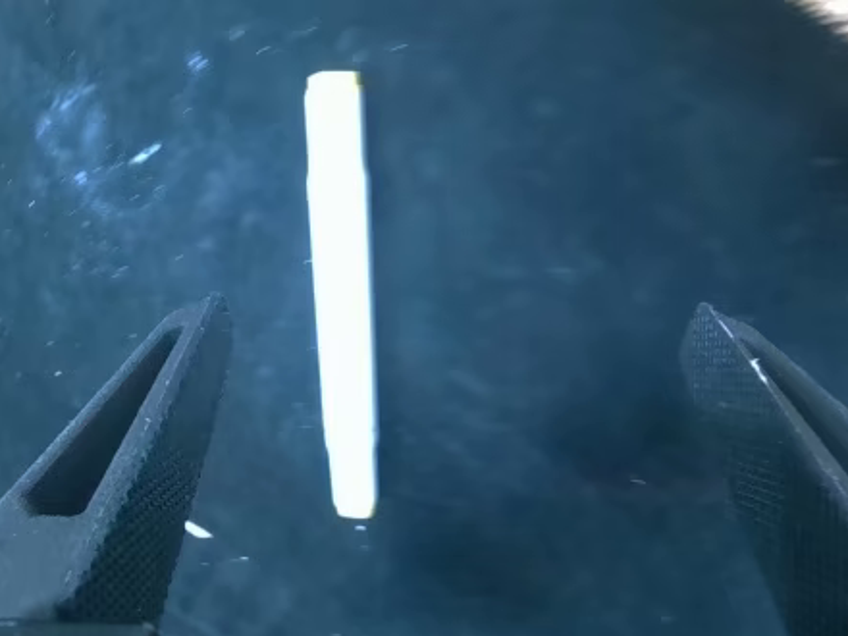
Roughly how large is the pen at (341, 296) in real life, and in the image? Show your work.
Real size ≈ 15.3 cm
Opposite edges: (333, 72), (350, 517)
Size in pixels = √((350 - 333)² + (517 - 72)²) = 445 px
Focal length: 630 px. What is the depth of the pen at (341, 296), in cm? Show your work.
Distance = focal length · real size / size in pixels = 630 · 15.3 / 445 = 21.7 cm
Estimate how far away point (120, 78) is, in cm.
20.1
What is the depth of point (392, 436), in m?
0.234
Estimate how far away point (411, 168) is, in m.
0.198
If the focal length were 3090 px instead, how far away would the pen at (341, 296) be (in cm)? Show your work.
Distance = focal length · real size / size in pixels = 3090 · 15.3 / 445 = 106.2 cm
